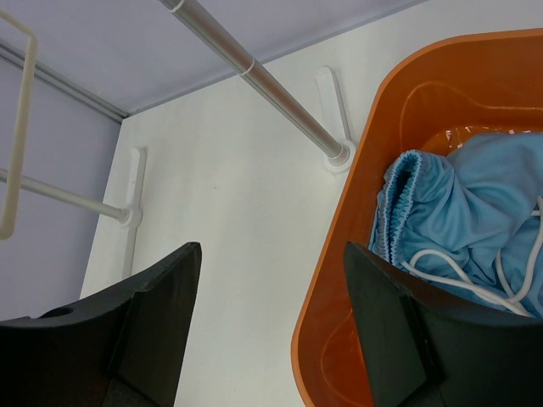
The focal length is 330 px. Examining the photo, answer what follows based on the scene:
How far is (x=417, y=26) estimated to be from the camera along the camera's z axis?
1.761 ft

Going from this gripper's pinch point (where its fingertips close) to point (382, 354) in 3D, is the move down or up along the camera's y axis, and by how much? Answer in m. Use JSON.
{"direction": "down", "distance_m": 0.026}

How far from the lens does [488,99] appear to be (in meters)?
0.373

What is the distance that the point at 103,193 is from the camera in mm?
924

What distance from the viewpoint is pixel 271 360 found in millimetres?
494

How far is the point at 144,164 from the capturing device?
82.3cm

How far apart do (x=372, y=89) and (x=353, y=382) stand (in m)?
0.435

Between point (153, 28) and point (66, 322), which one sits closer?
point (66, 322)

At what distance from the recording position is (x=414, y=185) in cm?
32.9

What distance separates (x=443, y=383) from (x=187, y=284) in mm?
92

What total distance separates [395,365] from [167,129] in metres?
0.826

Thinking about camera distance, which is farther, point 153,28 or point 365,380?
point 153,28

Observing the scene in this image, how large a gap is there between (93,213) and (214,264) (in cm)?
48.5

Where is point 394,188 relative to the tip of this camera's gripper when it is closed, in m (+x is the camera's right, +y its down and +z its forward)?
(0.128, -0.039, 0.203)

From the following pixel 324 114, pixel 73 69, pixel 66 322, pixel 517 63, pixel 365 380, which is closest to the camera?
pixel 66 322

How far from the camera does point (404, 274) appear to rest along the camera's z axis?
0.105m

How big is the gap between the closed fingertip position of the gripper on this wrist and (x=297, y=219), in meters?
0.398

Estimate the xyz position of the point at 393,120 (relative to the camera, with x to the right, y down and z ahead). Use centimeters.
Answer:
(13.5, -9.9, 37.8)

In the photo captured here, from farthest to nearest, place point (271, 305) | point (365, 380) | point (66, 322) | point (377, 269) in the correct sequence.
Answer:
point (271, 305)
point (365, 380)
point (377, 269)
point (66, 322)

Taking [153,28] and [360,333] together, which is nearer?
[360,333]

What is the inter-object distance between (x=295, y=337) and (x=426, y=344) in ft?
0.841

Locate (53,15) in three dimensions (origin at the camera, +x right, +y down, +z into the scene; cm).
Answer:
(-43.9, -38.1, 65.3)

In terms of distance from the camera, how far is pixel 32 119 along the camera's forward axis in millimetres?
789

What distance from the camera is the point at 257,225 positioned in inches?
23.01

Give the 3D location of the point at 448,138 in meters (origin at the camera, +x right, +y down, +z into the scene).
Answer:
(0.229, -0.090, 0.435)

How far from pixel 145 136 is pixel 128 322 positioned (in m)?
0.870

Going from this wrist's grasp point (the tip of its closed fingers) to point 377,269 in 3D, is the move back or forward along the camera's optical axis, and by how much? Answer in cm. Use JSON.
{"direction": "back", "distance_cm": 4.2}
